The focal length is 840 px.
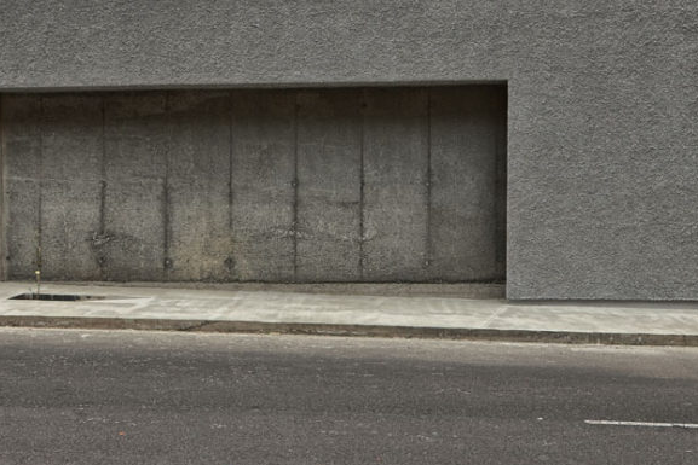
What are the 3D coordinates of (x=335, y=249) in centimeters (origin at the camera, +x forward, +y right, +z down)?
(1265, -20, 25)

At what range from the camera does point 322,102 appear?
1257 cm

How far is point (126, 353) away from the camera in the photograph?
8424 mm

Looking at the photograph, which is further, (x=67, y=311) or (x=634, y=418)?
(x=67, y=311)

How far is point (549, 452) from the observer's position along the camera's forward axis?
17.8 feet

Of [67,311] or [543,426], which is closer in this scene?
[543,426]

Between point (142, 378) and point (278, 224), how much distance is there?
5.67 metres

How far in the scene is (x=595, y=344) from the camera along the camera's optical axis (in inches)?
377

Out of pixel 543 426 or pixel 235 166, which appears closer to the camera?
pixel 543 426

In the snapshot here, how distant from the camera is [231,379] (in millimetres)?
7305

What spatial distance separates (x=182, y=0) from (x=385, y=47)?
2.99 meters

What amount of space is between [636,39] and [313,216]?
17.0 ft

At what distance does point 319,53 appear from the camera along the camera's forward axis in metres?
11.6

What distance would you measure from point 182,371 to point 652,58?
7.49 m

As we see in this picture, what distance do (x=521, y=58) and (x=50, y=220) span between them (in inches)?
299

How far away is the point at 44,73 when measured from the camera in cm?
1210

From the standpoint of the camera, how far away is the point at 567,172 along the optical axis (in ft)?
37.3

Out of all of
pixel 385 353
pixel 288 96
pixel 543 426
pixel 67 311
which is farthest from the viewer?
pixel 288 96

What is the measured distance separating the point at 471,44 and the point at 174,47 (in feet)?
13.8

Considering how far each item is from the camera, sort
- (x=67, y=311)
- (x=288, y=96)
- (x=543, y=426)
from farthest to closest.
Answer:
(x=288, y=96) → (x=67, y=311) → (x=543, y=426)

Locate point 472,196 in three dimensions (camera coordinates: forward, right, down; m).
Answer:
(12.42, 1.81, -0.54)

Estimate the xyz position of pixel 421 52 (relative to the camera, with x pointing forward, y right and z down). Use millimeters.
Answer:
(11467, 999, -2486)

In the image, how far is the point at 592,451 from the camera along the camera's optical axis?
215 inches
